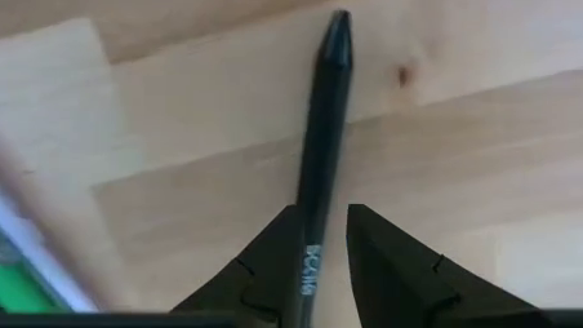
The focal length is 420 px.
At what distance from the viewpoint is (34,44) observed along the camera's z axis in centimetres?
10.6

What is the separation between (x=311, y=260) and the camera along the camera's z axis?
126 millimetres

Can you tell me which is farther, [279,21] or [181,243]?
[181,243]

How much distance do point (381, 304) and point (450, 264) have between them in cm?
1.6

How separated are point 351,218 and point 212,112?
0.046m

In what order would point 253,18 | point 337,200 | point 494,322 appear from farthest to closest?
1. point 337,200
2. point 253,18
3. point 494,322

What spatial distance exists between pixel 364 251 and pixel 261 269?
0.028m

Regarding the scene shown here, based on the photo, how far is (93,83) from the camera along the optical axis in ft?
0.360

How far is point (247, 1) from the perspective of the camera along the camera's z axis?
10.2 centimetres

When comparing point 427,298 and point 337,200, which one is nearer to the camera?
point 427,298

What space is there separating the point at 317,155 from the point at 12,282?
9.9 cm

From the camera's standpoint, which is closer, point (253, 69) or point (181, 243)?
point (253, 69)

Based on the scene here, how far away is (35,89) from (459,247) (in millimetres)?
131

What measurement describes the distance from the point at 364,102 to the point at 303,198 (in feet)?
0.103

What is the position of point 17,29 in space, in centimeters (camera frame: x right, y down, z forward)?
(-6.9, -3.4, 10.4)

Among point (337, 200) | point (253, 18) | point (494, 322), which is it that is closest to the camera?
point (494, 322)

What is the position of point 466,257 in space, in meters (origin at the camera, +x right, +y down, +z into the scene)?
(0.055, 0.030, 0.133)

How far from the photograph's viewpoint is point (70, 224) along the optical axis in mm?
127

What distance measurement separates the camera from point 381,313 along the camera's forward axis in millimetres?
83

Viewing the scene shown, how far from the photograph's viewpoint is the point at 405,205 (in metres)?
0.126

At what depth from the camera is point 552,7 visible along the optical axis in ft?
0.339

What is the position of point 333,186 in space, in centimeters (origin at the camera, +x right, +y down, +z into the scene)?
(1.2, 0.6, 12.2)

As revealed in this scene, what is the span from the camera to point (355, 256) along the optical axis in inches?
3.90
